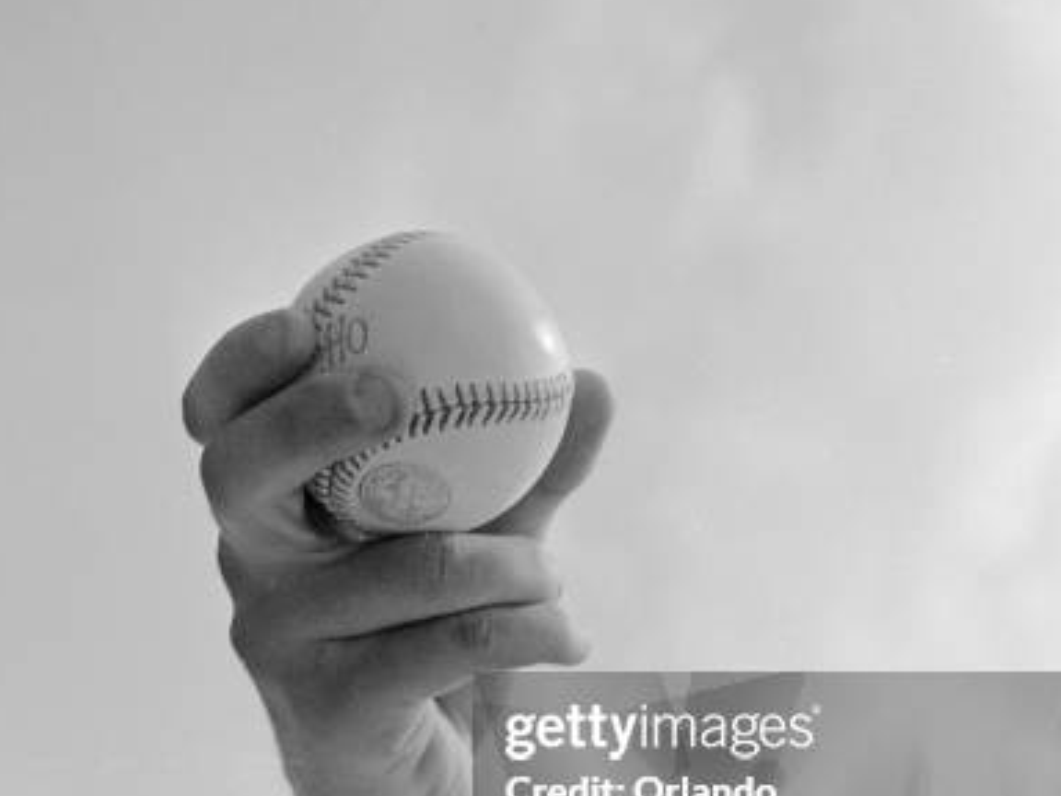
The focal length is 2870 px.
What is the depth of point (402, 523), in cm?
70.7
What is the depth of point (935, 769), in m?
0.91
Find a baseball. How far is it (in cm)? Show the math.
Position in the image: (448, 380)
Opposite edges: (421, 230), (460, 529)
Span in pixels = √((460 - 421)² + (529 - 230)²) = 302 px
Actual span ≈ 7.4 cm
Distance from the camera = focal length · actual span / span in pixels = 2870 · 7.4 / 302 = 70.3 cm
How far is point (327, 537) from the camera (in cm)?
71.3
